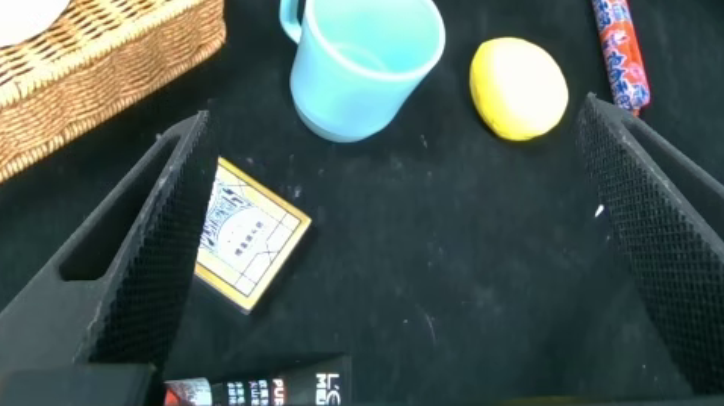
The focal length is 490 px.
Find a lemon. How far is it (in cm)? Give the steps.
Pixel: (520, 88)
Edge pixels: (501, 38), (534, 135)
Apparent size = √((534 − 501)² + (135 − 38)²) = 102 px
Actual size ≈ 7.4 cm
Distance from the camera = focal length × actual size / apparent size = 490 × 7.4 / 102 = 35.5 cm
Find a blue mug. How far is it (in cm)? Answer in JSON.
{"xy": [368, 35], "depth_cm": 32.2}
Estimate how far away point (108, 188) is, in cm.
28.1
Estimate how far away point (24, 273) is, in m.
0.251
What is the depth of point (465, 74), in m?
0.392
